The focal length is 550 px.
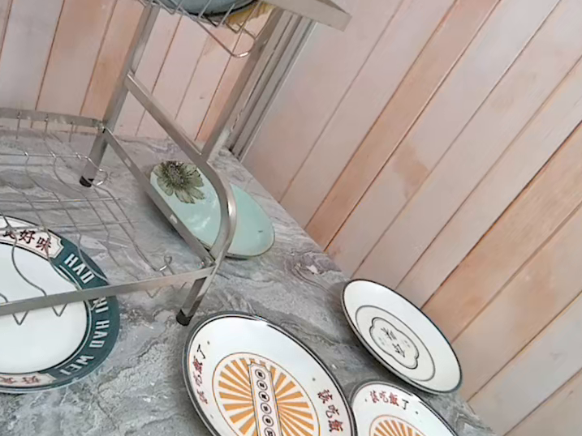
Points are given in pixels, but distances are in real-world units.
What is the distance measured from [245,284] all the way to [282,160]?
37.9 centimetres

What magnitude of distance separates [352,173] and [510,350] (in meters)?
0.357

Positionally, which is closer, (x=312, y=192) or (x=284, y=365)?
(x=284, y=365)

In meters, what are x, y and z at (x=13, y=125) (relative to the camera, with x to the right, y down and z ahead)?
(-0.371, -0.114, 0.692)

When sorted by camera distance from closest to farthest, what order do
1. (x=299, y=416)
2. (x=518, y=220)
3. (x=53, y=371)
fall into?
(x=53, y=371) < (x=299, y=416) < (x=518, y=220)

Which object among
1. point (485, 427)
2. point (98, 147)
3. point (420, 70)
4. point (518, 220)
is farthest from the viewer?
point (420, 70)

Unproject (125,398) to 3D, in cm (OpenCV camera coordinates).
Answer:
(-14.9, 15.0, 46.2)

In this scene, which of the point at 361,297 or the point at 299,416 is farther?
the point at 361,297

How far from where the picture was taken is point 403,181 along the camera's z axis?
3.003 ft

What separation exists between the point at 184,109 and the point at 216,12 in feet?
1.748

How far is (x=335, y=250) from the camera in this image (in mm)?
984

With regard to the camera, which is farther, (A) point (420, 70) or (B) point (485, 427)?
(A) point (420, 70)

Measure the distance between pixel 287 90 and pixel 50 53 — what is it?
44.7cm

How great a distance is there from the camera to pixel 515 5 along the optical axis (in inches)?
32.33

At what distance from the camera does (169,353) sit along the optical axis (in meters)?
0.534

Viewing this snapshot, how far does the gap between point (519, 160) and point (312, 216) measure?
34.9 cm

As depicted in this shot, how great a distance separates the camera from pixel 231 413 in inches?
20.13

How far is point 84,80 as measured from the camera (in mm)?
764

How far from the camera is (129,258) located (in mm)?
614

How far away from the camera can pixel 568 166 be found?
789 millimetres

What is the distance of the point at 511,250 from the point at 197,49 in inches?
22.02

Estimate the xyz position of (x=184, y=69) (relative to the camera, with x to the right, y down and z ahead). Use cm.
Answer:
(-18.0, -22.5, 89.1)

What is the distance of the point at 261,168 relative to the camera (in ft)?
3.491
